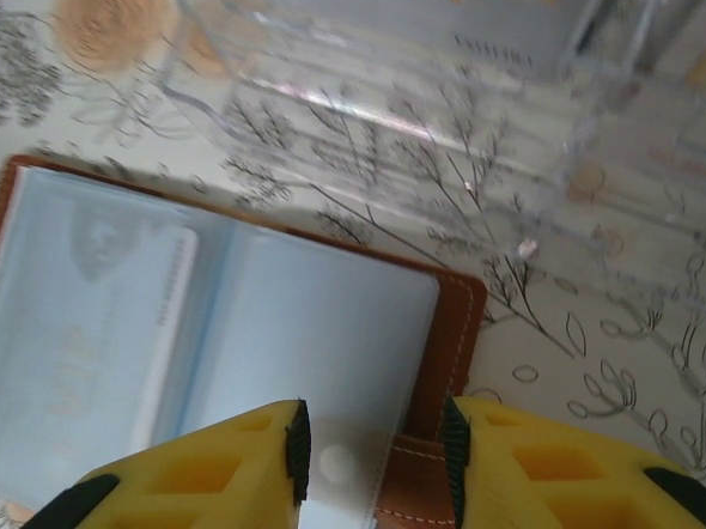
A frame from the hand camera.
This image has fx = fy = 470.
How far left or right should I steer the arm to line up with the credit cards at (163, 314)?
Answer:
left 6.0 centimeters
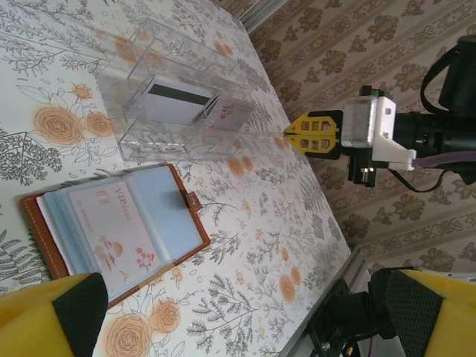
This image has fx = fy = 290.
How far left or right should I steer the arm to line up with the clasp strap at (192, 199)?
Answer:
left 5.6 centimeters
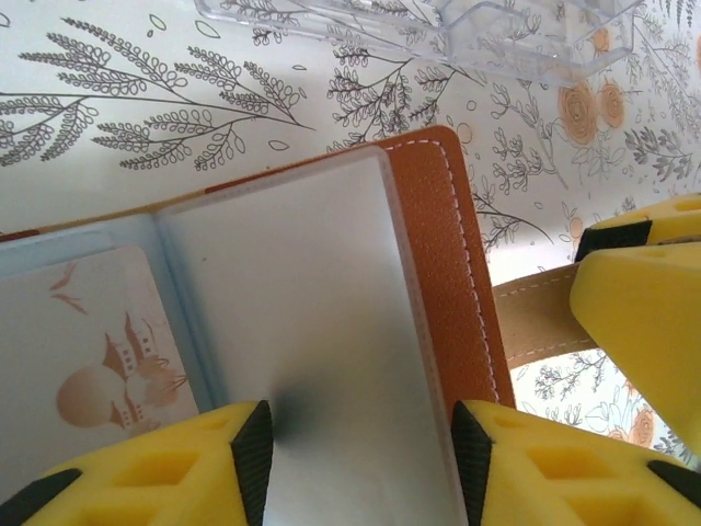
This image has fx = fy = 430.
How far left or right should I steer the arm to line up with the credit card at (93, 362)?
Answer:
left 5.7 centimeters
